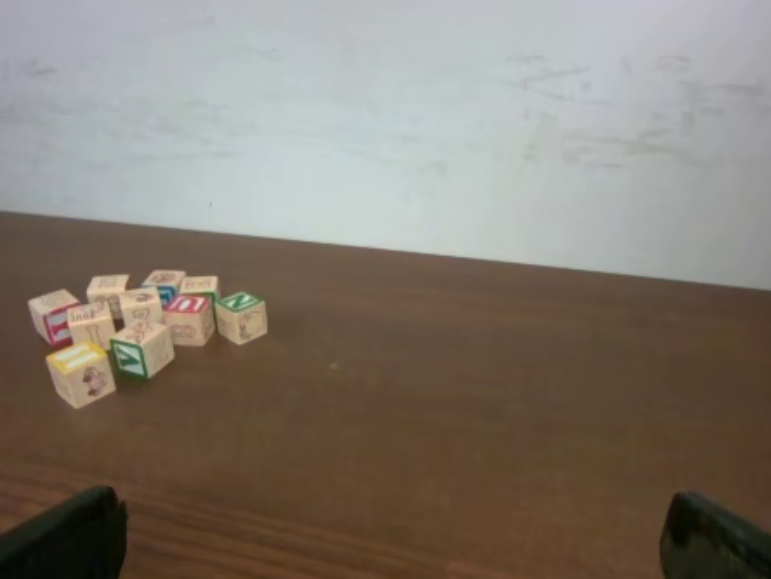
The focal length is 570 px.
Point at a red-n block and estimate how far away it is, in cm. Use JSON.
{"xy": [190, 317], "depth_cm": 44.4}
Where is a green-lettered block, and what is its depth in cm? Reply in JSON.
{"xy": [139, 353], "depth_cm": 40.7}
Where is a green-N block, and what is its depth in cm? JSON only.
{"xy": [240, 313], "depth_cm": 45.2}
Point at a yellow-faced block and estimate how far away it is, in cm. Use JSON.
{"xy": [80, 372], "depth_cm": 38.0}
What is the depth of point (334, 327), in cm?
48.9
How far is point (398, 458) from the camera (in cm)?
35.3
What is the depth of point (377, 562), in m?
0.285
